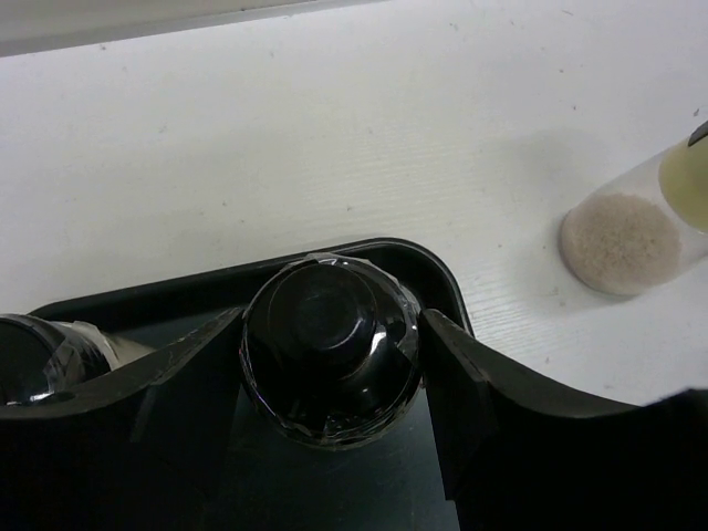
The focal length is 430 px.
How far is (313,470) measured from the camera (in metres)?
0.217

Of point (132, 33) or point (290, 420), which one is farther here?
point (132, 33)

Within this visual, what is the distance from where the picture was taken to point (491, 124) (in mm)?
287

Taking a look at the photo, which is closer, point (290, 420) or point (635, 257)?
point (290, 420)

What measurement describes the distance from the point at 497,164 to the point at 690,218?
0.387 ft

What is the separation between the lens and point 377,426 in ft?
0.426

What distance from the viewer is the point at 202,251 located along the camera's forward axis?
252 millimetres

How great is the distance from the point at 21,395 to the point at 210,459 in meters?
0.055

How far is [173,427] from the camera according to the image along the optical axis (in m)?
0.091

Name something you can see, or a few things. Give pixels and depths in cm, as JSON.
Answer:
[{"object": "black tray", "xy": [437, 271], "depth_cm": 22.9}, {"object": "black-capped bottle", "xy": [330, 337], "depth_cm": 11.7}]

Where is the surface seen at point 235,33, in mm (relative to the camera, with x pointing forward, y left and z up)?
(304, 79, 169)

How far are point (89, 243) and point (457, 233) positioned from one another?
0.219 meters

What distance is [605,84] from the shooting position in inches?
11.88

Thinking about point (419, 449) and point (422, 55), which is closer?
point (419, 449)

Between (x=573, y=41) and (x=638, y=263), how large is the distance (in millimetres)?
192

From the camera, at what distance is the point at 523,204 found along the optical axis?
0.270 metres

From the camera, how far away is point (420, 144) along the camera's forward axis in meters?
0.280

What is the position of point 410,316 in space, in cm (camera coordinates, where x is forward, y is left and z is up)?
(13.5, -2.0, -1.4)
